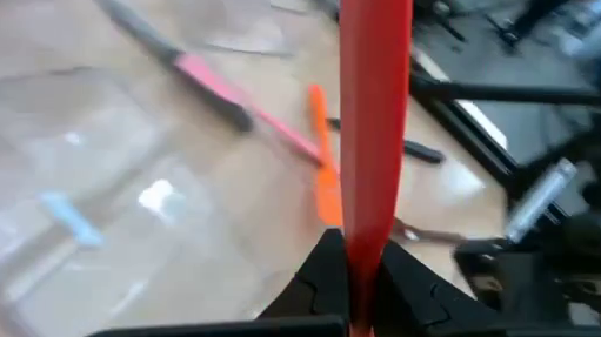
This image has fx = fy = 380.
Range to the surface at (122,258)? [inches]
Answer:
about 9.7in
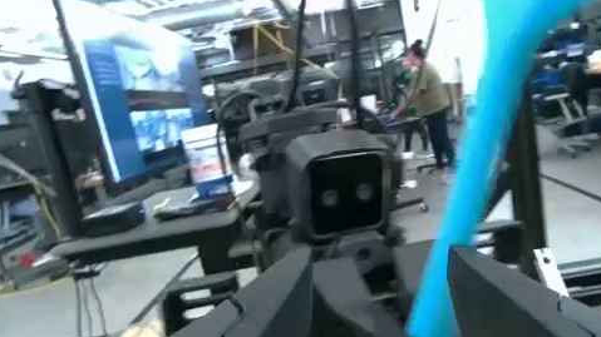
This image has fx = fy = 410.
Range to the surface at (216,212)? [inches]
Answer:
about 41.5in
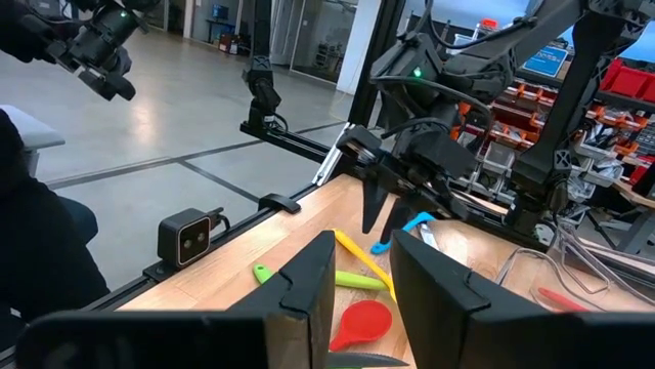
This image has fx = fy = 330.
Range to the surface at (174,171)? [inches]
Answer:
about 89.1in
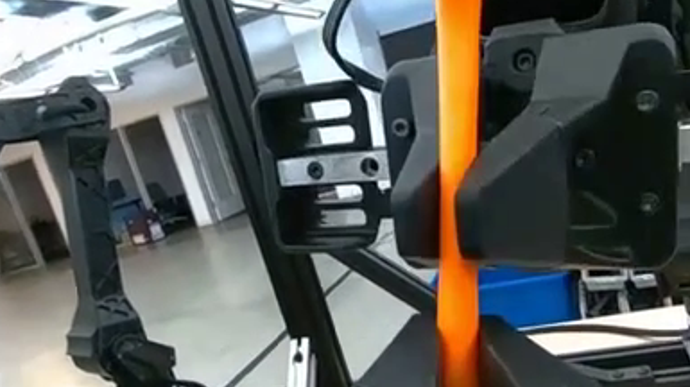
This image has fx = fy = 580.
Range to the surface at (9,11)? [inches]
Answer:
about 191.5in
